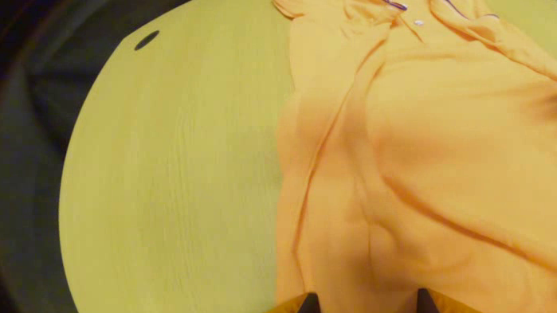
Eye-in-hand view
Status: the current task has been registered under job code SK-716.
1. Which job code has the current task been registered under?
The current task has been registered under job code SK-716.
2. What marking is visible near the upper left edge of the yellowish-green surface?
There is a dark oval mark near that edge.
3. Is the orange shirt at (446,166) nearer the camera than the spot at (174,159), or is it the reverse?
The orange shirt.
4. What's the distance from my viewpoint to the spot at (170,230)? Roughly is fine.
188 mm.
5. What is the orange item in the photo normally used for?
Being worn as clothing
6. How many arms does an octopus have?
An octopus has eight arms.
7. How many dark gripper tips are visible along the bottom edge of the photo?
Two gripper tips
